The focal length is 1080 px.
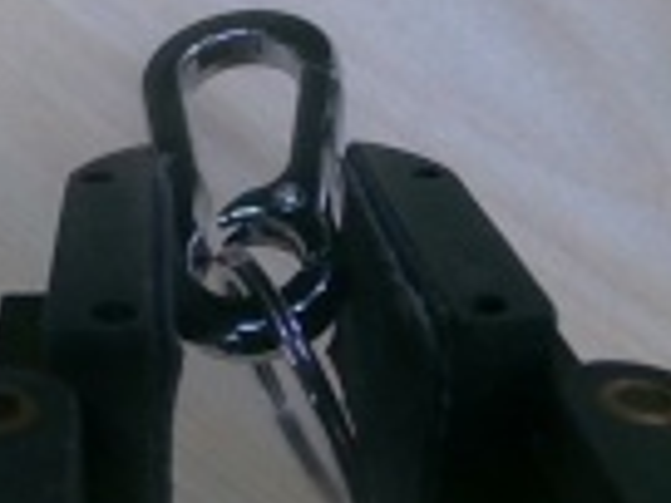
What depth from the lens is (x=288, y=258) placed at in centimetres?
11.4

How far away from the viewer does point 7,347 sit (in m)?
0.09

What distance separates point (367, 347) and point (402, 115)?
0.09 metres

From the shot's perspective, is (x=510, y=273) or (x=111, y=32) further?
(x=111, y=32)

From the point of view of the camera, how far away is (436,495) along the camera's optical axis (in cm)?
8.3

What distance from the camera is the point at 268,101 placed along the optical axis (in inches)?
6.93

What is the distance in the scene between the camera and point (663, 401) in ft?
0.26

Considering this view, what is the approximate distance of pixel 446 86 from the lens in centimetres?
17.9

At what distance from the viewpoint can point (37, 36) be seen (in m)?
0.17

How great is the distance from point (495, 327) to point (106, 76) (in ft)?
0.36

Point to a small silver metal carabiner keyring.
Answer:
[249, 140]

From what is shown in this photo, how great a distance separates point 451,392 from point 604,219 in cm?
11.2

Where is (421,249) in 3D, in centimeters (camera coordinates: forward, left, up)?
(8.9, -0.6, 0.0)

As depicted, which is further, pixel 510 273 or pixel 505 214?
pixel 505 214

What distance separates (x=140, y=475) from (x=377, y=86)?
0.362 feet

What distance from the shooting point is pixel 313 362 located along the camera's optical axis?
105mm

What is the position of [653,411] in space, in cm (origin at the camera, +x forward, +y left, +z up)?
(7.8, -2.1, -1.1)
